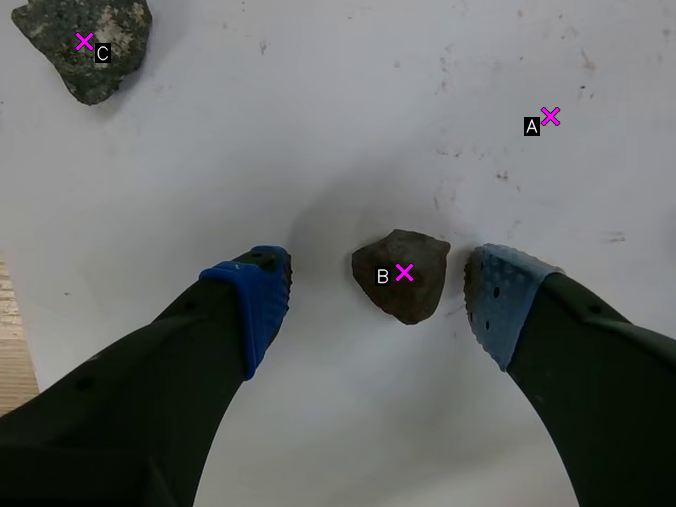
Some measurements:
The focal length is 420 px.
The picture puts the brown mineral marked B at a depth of 10.0 centimetres.
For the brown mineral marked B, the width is 2.4 centimetres.
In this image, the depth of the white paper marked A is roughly 10.1 centimetres.
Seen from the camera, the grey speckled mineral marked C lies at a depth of 8.5 centimetres.
